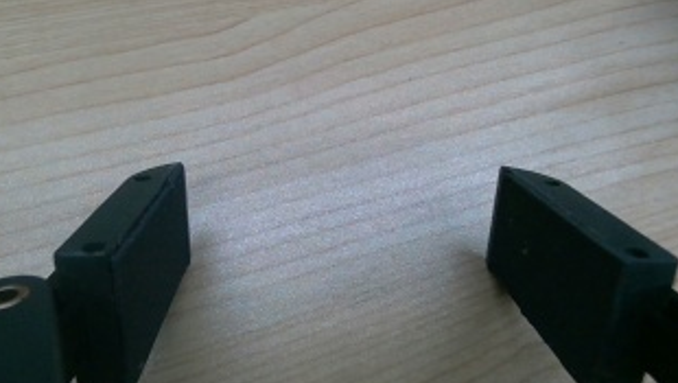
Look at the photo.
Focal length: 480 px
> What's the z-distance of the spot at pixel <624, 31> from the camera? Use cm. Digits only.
15.0
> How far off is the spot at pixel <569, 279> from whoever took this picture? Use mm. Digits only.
77
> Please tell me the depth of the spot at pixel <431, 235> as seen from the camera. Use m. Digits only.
0.114
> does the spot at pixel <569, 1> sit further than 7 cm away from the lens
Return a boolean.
true
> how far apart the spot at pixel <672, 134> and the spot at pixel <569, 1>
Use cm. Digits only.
5.2
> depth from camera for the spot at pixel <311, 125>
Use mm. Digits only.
124
